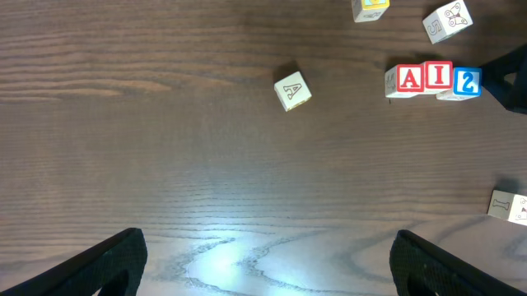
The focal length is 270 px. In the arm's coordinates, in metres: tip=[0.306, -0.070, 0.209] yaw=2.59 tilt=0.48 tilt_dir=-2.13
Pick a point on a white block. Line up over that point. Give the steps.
White block: pixel (507, 206)
Spot straight below the gripper: (263, 180)
Gap right in the picture ≈ 0.265 m
Gap up in the picture ≈ -0.024 m
Picture right, in the arm's axes = (cos(yaw), sin(yaw)) = (cos(2.59), sin(2.59)) = (-0.852, 0.524)
Picture up, in the arm's axes = (-sin(yaw), cos(yaw)) = (-0.524, -0.852)
Move = gap right × picture right + gap up × picture up = 0.265 × (-0.852, 0.524) + (-0.024) × (-0.524, -0.852) = (-0.213, 0.159) m
Target = tip + move = (0.306, -0.070) + (-0.213, 0.159) = (0.093, 0.089) m
Distance to move = √((-0.213)² + 0.159²) = 0.266 m
Already lined up (within 0.02 m)? 0.266 ≥ 0.02, so no
